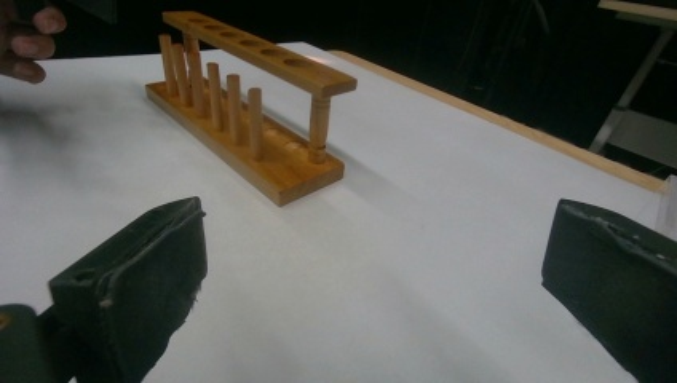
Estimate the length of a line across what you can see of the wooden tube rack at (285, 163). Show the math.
Physical span ≈ 10.4 cm
Opposite edges: (225, 160), (274, 44)
Span in pixels = √((274 - 225)² + (160 - 44)²) = 126 px
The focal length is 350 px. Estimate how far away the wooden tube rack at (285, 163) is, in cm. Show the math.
Distance = focal length × physical span / span in pixels = 350 × 10.4 / 126 = 28.9 cm
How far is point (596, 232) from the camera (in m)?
0.072
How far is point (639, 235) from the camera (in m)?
0.068
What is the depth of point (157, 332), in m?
0.067
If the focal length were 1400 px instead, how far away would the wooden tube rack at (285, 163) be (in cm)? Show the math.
Distance = focal length × physical span / span in pixels = 1400 × 10.4 / 126 = 115.6 cm
